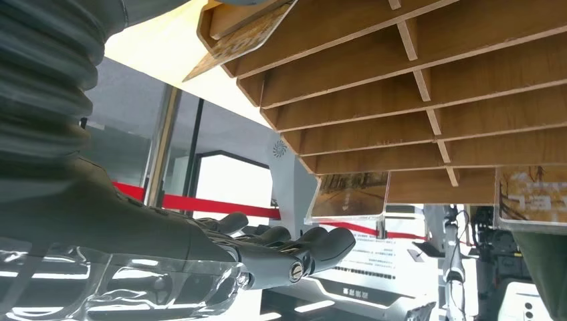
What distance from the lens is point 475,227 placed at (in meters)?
1.515

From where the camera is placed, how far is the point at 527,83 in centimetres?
11.4

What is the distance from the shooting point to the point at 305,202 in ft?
4.394

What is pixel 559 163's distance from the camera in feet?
0.448

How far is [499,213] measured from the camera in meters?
0.135

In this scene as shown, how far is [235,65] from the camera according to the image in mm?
166

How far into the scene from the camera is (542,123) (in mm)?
125

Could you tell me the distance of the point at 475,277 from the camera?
148.3 cm

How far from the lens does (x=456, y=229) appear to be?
1.535m
